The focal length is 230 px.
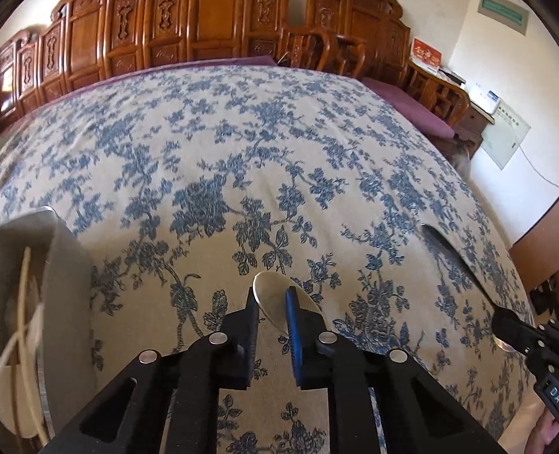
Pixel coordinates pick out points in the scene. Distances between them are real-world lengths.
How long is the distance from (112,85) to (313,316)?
2.056 feet

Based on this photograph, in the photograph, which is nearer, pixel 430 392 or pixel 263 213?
pixel 430 392

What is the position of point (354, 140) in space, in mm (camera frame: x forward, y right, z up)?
(294, 105, 122)

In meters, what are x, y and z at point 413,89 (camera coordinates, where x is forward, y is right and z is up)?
(1.042, 0.819, 0.851)

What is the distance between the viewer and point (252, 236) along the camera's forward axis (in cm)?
17.5

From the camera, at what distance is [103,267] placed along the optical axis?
5.36 inches

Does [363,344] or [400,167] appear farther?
[400,167]

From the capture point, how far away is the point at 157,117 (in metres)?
0.27

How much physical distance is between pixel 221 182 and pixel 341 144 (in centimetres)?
16.7

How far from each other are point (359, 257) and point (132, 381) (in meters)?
0.17

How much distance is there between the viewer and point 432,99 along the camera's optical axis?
0.93 meters

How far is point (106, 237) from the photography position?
151mm

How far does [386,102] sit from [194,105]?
0.45 metres

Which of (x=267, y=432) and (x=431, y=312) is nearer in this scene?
(x=267, y=432)

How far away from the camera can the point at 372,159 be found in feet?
0.90

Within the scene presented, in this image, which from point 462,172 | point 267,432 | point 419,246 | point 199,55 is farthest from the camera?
point 462,172

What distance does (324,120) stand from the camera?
1.037 ft

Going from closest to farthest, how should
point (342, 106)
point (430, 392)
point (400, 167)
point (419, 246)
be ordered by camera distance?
point (430, 392) < point (419, 246) < point (400, 167) < point (342, 106)

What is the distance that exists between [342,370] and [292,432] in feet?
0.28

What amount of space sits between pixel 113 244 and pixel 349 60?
891mm

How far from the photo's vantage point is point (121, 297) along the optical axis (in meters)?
0.13

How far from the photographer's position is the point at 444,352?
13.5 cm

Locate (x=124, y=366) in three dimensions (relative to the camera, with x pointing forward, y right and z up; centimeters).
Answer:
(10.1, -9.8, -8.7)
